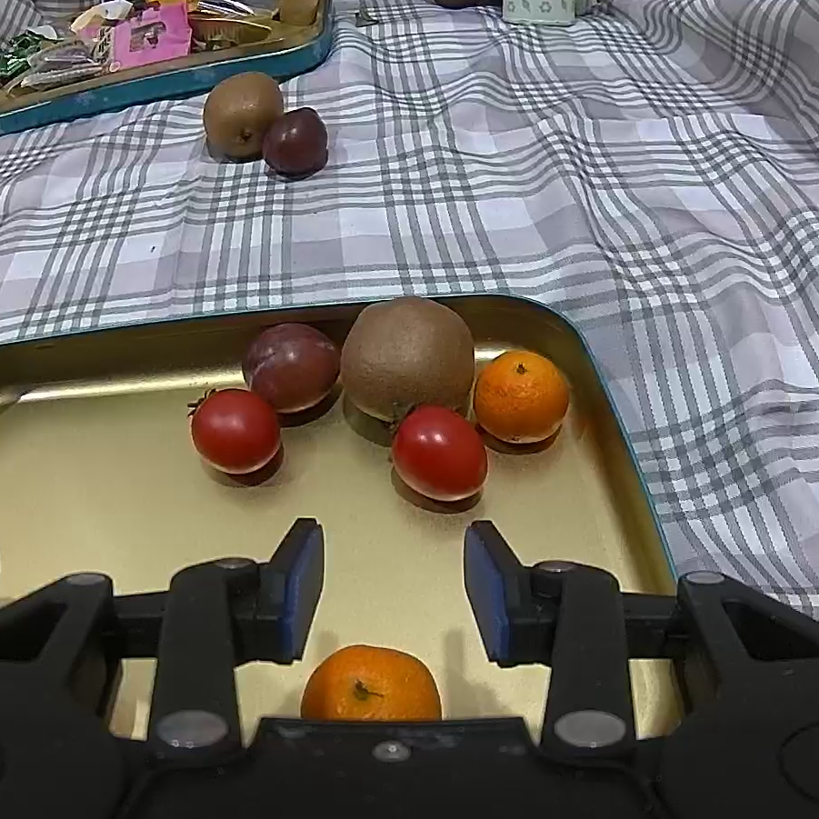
1. Suppose scene points in front of the lens get negative z values. Which object's z is the minimum of the two, the plum or the mandarin at (372, 682)?
(A) the mandarin
(B) the plum
(B) the plum
2. Suppose the mandarin at (372, 682) and the kiwi swapped spots. In the image, which side of the kiwi would the mandarin at (372, 682) then be on: left or right?
(A) left
(B) right
(A) left
3. Would the mandarin at (372, 682) need a longer hook than the kiwi to pull it in to the camera?
(A) no
(B) yes
(A) no
4. A box must be placed so both the kiwi and the mandarin at (372, 682) are to its left in the image. Which one should it sit just beside, the mandarin at (372, 682) or the kiwi?
(A) the mandarin
(B) the kiwi
(A) the mandarin
5. Which side of the gold tray at (86, 491) do I nudge, left or right, so it ends up closer to the middle of the image?
(A) left
(B) right
(A) left
6. If the screen darkens row by row starting at the top, which of the plum or the mandarin at (372, 682) goes dark first?
(A) the mandarin
(B) the plum
(B) the plum
